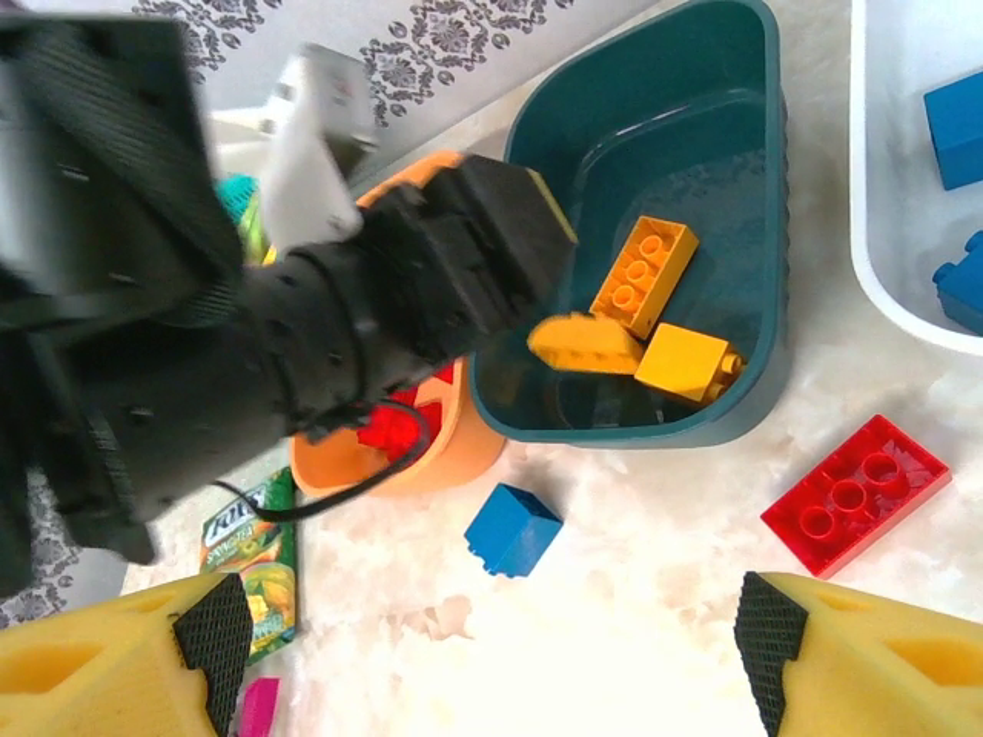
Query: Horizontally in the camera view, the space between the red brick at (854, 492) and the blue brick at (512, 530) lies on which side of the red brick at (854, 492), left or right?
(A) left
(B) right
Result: A
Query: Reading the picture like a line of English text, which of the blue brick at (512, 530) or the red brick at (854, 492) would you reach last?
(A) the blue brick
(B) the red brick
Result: B
